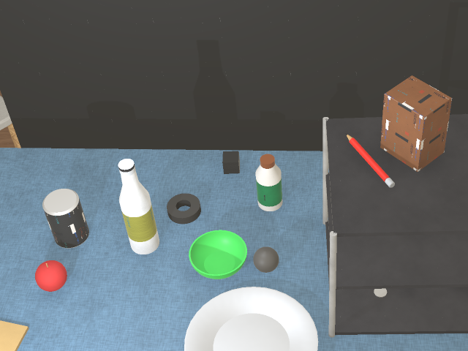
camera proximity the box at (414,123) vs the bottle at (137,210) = the box
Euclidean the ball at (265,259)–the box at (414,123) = 0.43 m
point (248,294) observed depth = 1.55 m
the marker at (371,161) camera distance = 1.37 m
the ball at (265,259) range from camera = 1.57 m
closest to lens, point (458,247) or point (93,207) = point (458,247)
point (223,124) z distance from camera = 2.02 m
